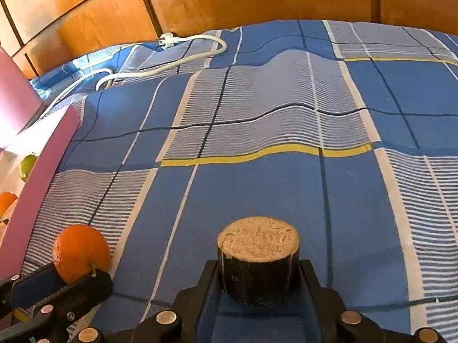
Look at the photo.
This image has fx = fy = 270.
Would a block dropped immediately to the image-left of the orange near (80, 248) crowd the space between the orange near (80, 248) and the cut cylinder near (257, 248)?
no
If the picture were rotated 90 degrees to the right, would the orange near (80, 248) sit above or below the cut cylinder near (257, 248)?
above
